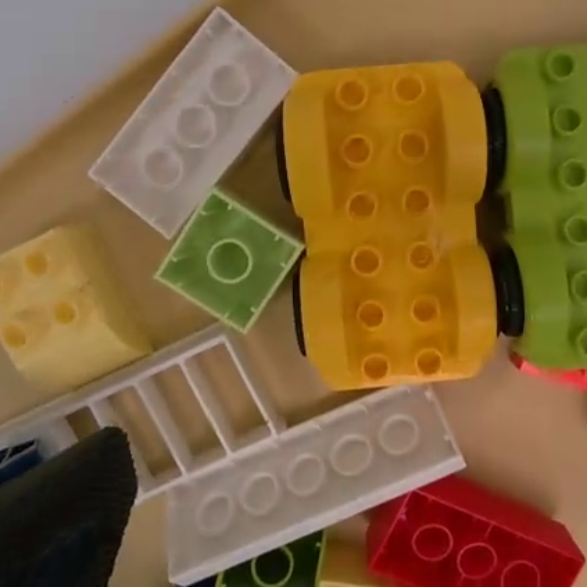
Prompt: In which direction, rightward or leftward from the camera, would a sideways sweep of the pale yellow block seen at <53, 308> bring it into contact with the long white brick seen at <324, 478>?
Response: rightward

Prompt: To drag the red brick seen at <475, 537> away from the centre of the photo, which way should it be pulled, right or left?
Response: right

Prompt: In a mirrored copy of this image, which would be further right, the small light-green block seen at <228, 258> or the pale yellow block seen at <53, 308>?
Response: the pale yellow block

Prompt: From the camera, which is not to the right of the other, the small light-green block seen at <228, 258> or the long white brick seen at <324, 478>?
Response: the small light-green block

